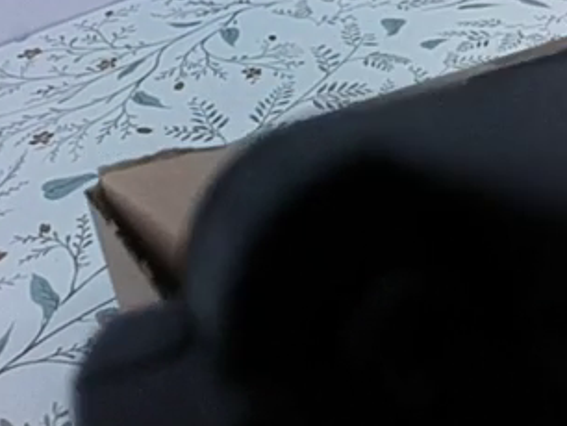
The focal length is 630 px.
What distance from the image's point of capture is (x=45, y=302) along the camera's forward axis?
26.0cm

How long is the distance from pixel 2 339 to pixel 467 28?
0.36 m

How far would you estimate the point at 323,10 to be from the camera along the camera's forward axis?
46.6 centimetres

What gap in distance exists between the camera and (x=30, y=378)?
0.23m

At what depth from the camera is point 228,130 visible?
1.149ft

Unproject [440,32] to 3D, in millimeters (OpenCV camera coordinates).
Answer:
(112, -129, 430)

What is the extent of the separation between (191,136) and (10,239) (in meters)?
0.12

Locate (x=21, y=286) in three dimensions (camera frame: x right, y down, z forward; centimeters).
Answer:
(-11.8, 3.5, 26.8)

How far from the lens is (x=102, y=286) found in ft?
0.87

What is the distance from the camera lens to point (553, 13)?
44.9 centimetres

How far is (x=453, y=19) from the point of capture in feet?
1.46

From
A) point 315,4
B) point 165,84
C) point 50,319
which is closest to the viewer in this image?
point 50,319

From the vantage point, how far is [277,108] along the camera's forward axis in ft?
1.20

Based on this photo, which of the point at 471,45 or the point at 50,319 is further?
the point at 471,45

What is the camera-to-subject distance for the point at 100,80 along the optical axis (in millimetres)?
405

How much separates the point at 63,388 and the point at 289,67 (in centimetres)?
25.1

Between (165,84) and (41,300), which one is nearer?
(41,300)

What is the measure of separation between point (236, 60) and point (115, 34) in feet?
0.37

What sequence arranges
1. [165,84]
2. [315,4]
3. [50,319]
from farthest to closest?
1. [315,4]
2. [165,84]
3. [50,319]

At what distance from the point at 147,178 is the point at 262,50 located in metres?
0.33

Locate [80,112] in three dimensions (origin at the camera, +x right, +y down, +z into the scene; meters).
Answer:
(-0.126, -0.060, 0.375)

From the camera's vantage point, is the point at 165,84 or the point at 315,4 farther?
the point at 315,4
